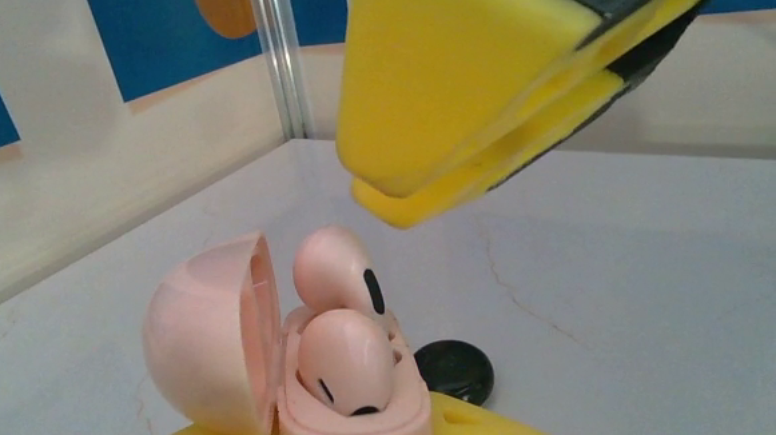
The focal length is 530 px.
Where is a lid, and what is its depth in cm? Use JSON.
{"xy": [213, 312], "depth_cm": 6.8}
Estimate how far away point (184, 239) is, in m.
0.55
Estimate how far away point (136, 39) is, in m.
0.61
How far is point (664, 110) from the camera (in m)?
0.57
